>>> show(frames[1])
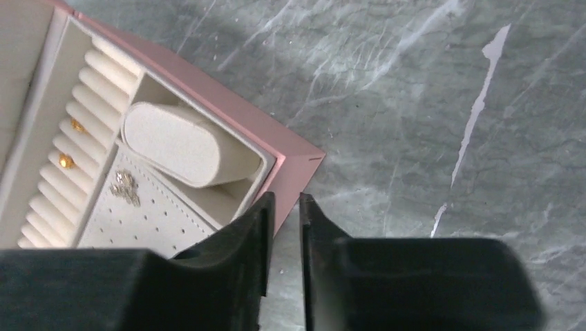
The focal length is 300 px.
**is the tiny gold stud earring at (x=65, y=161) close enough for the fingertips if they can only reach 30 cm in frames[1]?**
Yes.

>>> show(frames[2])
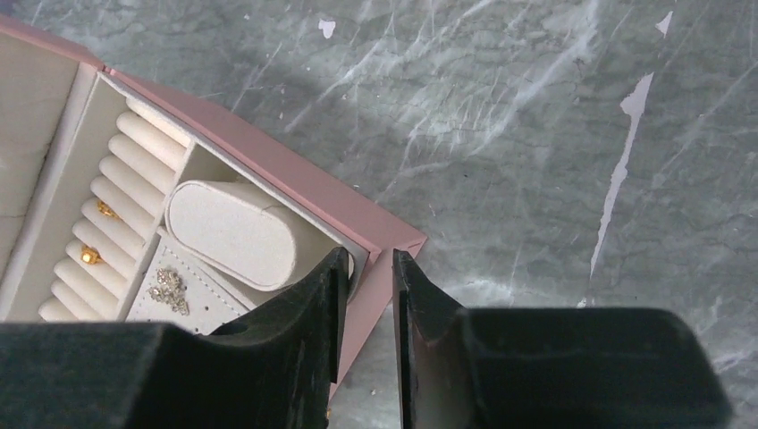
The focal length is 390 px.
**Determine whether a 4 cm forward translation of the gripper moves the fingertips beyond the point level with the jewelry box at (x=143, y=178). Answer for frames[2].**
No.

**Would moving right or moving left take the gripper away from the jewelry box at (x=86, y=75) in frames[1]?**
Right.

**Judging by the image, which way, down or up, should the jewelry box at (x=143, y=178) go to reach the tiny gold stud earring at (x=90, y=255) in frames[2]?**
Down.

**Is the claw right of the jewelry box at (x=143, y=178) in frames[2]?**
Yes.

